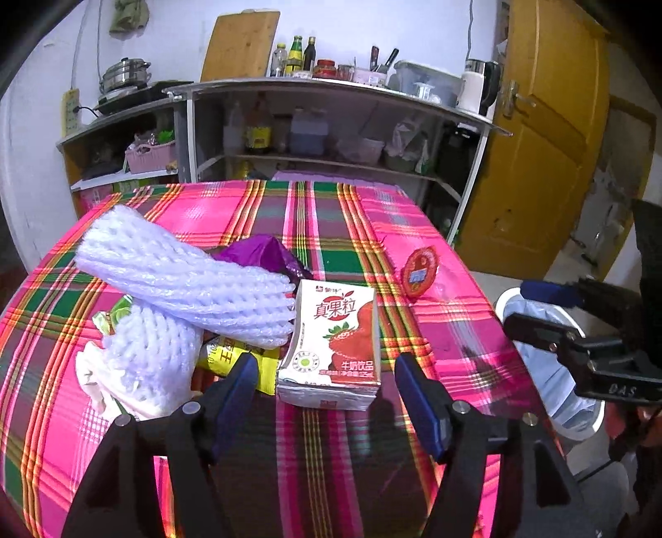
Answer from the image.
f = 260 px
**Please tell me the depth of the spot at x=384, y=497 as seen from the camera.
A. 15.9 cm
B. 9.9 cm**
B

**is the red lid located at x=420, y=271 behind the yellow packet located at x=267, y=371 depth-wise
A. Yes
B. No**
A

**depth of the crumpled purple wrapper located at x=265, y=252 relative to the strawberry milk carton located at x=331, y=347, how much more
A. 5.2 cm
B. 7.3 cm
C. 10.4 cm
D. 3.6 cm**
D

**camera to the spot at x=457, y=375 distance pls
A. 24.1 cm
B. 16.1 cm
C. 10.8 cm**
B

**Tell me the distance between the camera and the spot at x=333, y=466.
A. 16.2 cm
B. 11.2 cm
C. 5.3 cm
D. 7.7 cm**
B

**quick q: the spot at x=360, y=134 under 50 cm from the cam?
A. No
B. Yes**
A

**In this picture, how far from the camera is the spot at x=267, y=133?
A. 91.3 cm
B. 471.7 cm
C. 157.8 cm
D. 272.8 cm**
A

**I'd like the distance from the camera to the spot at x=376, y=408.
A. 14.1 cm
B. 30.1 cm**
A

